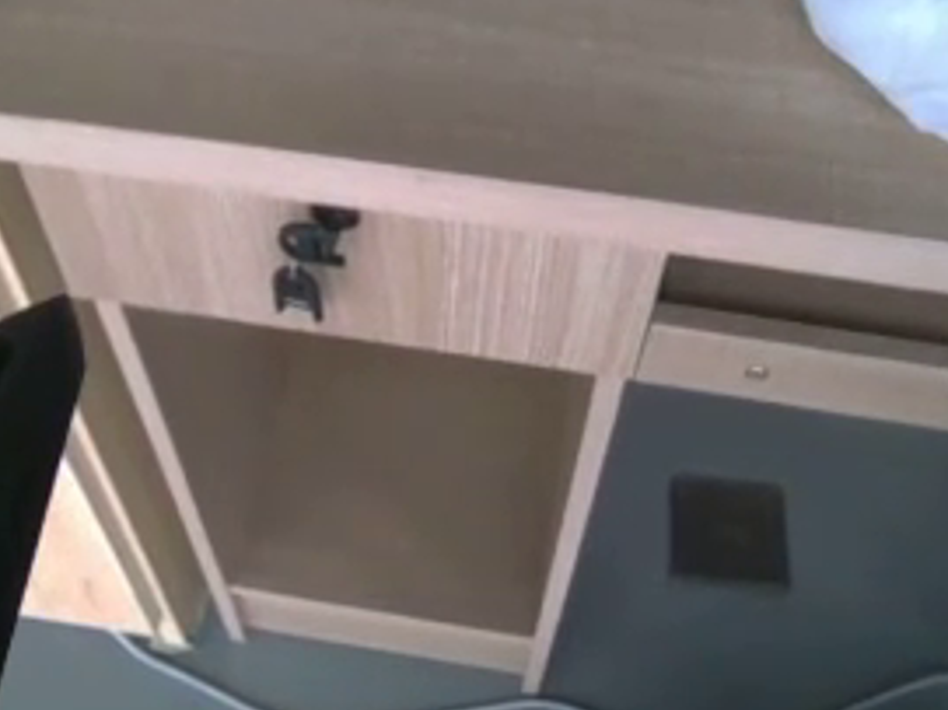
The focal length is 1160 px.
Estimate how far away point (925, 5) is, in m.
0.44
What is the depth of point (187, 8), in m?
0.51
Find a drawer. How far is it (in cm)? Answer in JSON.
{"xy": [460, 288], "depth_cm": 54.0}
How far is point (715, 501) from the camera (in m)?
1.18
